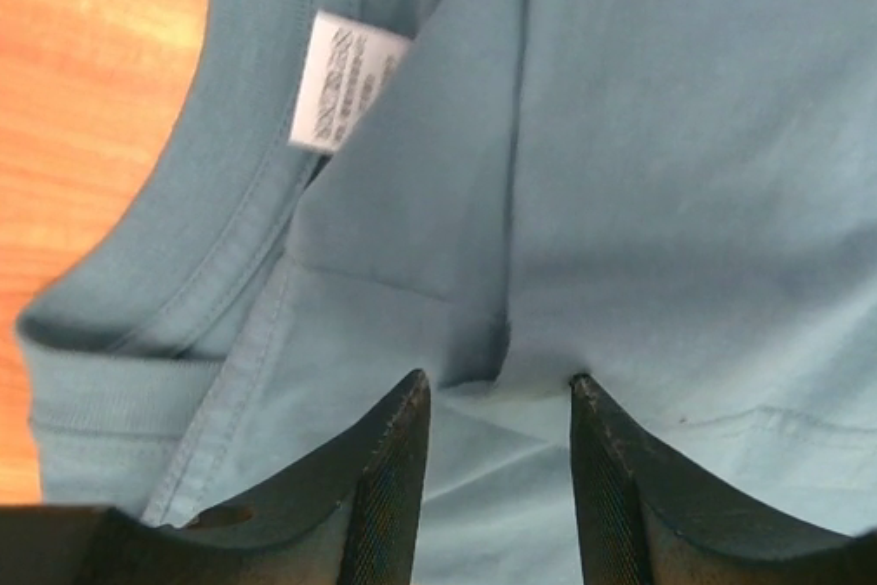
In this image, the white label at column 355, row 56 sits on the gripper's left.
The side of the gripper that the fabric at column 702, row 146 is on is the right.
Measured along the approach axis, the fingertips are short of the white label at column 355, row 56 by 0.040 m.
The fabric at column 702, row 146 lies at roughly 0.151 m from the camera.
